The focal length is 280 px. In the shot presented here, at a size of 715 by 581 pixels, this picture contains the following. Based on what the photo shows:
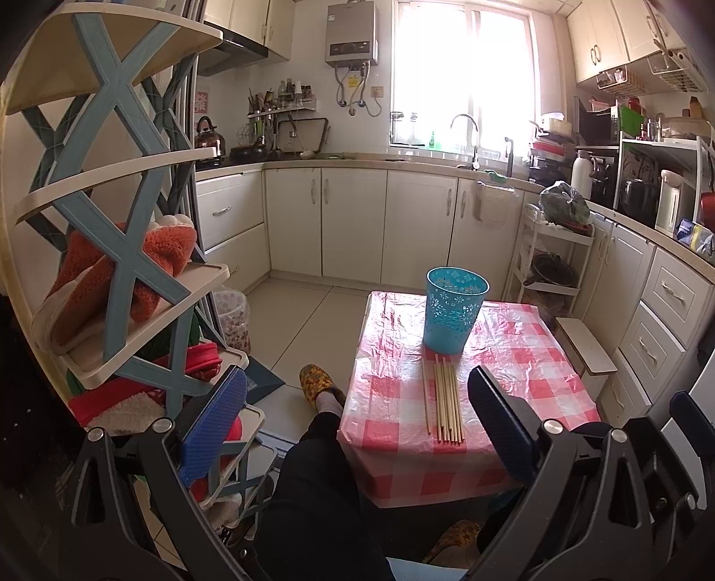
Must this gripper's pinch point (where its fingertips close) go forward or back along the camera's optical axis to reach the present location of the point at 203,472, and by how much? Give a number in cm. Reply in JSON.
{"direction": "back", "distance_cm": 6.3}

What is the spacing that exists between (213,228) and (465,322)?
3.916ft

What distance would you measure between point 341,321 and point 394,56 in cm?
187.9

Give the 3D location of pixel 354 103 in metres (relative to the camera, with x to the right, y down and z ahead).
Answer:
(-0.008, -1.344, 1.650)

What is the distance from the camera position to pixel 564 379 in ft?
1.505

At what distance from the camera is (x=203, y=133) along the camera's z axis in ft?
4.033

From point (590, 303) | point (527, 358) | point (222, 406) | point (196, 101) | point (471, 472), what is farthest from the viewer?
point (196, 101)

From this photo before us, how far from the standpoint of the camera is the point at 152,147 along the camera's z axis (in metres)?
0.182

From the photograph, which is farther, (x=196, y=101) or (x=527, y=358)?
(x=196, y=101)

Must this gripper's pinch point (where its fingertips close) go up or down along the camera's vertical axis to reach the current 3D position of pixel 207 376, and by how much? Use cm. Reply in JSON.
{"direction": "down", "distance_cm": 8.2}

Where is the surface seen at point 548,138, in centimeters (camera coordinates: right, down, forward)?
(122.0, -96.5, 122.5)

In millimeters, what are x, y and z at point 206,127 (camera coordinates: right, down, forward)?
(-904, -991, 1273)

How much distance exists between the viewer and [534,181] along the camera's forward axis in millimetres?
1438

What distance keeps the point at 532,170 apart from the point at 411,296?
1.455 meters

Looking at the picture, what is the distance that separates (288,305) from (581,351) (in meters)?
1.488

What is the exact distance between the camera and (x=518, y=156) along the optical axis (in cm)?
158.3

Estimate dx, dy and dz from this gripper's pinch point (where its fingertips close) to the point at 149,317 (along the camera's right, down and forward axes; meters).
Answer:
(-0.219, -0.005, 0.102)

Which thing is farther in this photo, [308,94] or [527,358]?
[308,94]

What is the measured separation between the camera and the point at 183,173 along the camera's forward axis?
1.022ft

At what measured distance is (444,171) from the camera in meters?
1.268

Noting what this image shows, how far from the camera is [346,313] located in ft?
4.948

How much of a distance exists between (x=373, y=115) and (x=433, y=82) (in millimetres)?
524

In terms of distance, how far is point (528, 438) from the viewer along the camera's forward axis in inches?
2.57

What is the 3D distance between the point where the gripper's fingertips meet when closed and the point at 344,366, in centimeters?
106.4

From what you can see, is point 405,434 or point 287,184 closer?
point 405,434

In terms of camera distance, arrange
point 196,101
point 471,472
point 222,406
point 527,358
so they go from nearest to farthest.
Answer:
1. point 222,406
2. point 471,472
3. point 527,358
4. point 196,101

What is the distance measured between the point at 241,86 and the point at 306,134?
742mm
